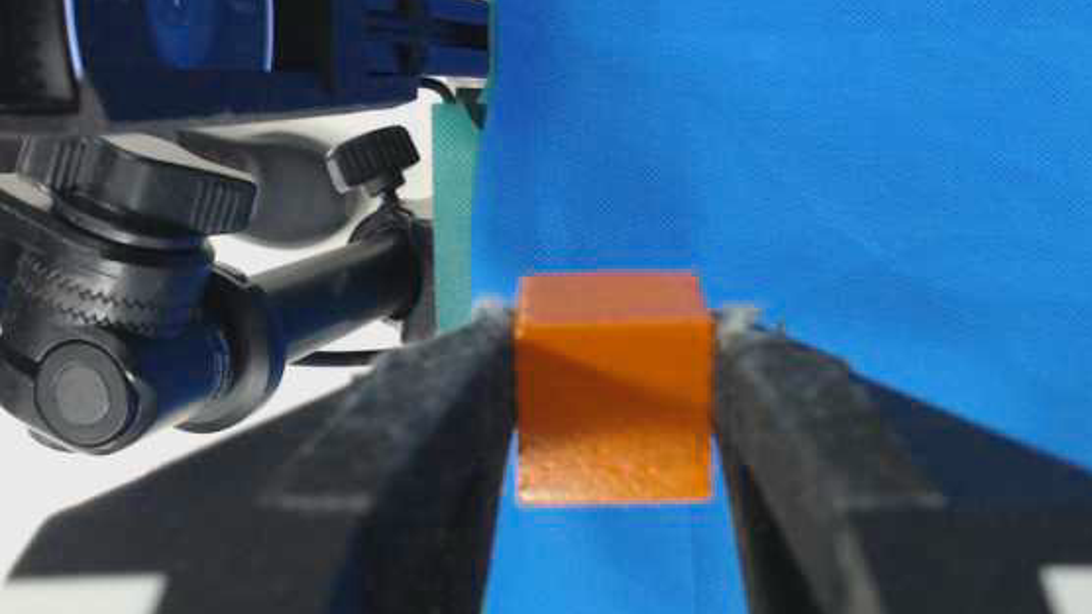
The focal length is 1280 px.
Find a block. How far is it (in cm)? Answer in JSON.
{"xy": [611, 383], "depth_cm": 15.5}
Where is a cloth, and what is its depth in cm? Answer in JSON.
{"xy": [884, 63], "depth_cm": 34.8}
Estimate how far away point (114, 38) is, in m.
0.15
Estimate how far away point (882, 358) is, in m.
0.36
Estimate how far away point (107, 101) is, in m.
0.14
